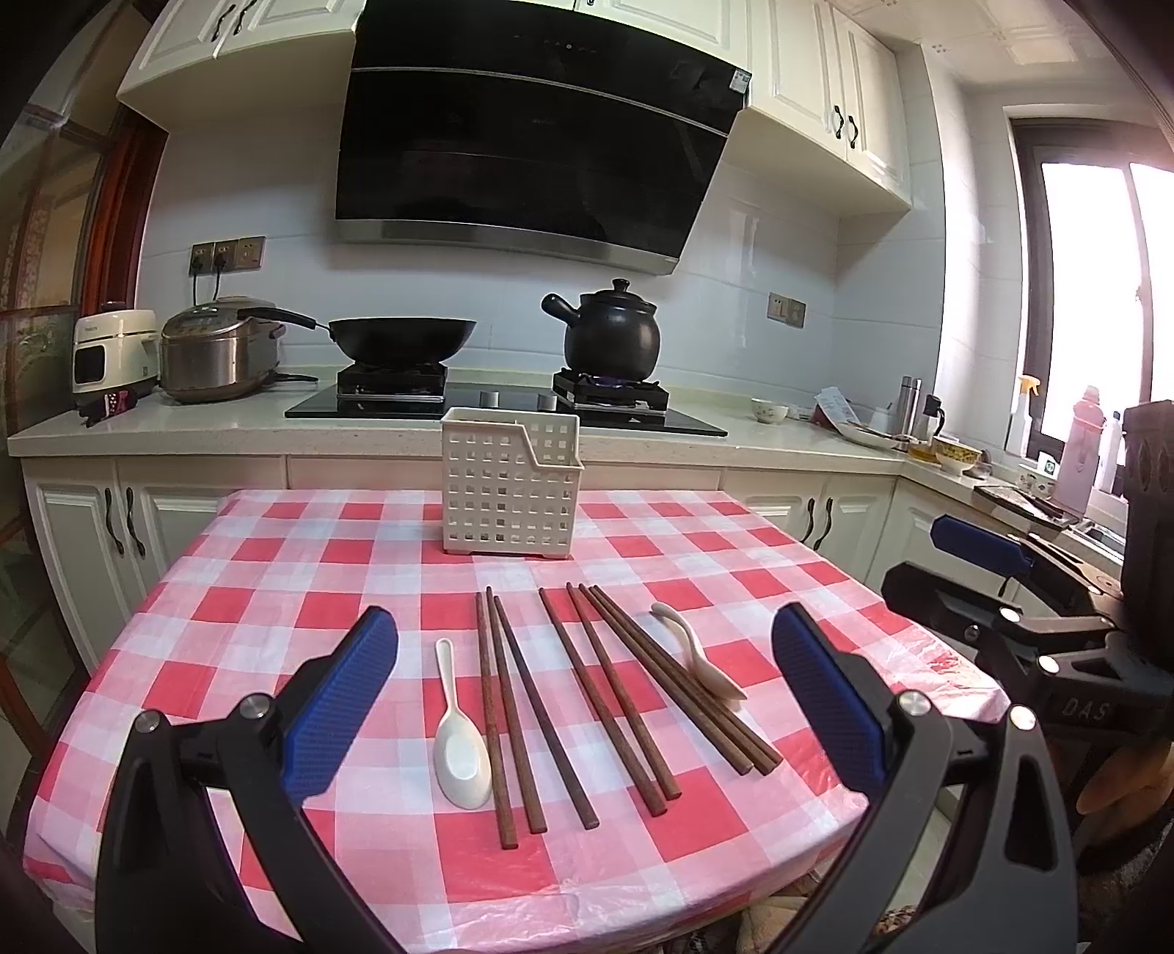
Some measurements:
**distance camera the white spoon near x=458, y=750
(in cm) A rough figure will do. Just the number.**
22

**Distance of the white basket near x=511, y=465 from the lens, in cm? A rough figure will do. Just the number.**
45

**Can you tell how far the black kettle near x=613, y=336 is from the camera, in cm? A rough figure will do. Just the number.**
89

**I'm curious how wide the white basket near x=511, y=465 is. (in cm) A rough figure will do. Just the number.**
14

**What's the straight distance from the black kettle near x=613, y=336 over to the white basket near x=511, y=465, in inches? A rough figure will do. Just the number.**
21

